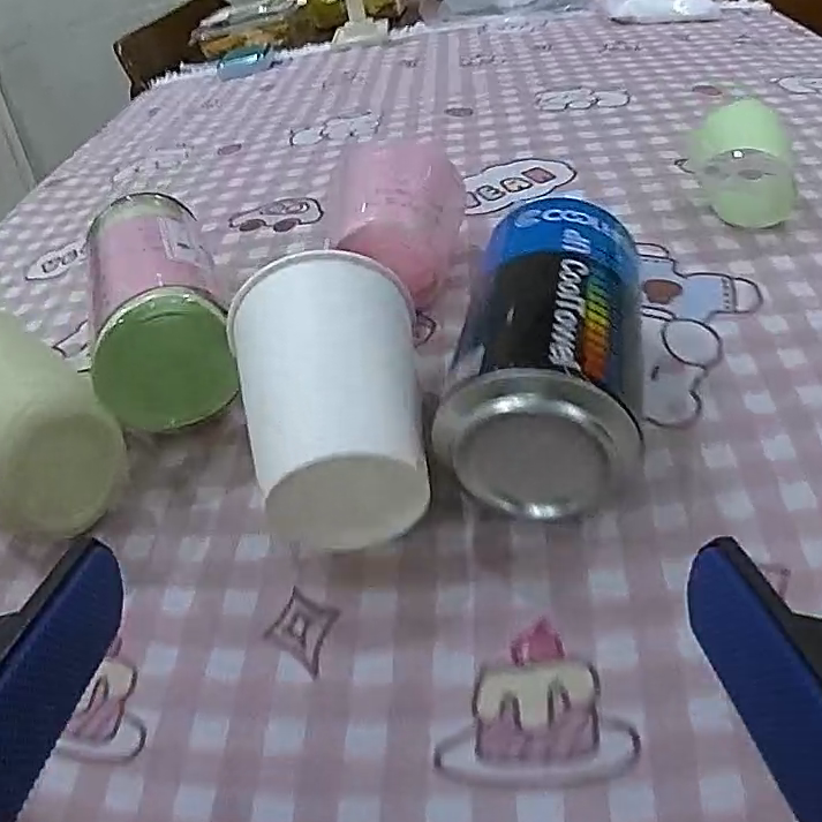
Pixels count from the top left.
The white paper cup located at 332,397 — how wide is it in reality? [centimeters] Format: JSON
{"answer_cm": 5.8}
How much length does the white paper cup located at 332,397 have? [centimeters] Format: JSON
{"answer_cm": 10.7}
Give the 3D distance separating the green-capped jar located at 165,316 and the pale green cup located at 9,420. [centimeters] Format: JSON
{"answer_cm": 7.6}
The green-capped jar and the blue can: which one is nearer to the camera? Format: JSON
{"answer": "blue can"}
Please compute the straight-line distance between the white paper cup located at 332,397 and the pink checked tablecloth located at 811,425. [centimeters] Format: JSON
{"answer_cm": 18.0}
How far is the white paper cup located at 332,397 from me, looking through this camera? [centimeters] Format: JSON
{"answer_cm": 21.9}
